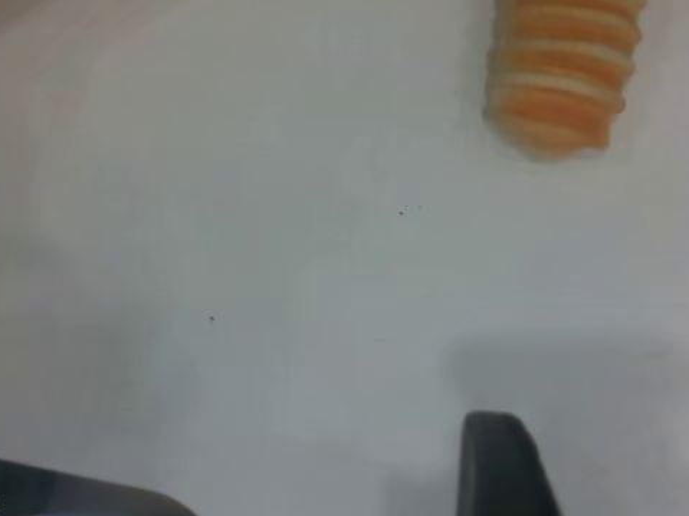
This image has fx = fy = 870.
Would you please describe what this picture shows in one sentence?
A ridged orange object with paler stripes lies on a plain, pale surface with a few tiny dark specks, while two dark gripper fingers reach in from the bottom edge.

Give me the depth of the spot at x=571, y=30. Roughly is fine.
approximately 0.38 m

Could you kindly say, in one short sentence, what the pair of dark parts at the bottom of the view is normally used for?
They are used for grasping and holding things.

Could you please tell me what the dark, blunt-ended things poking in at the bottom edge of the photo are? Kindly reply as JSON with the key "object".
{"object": "gripper fingers"}

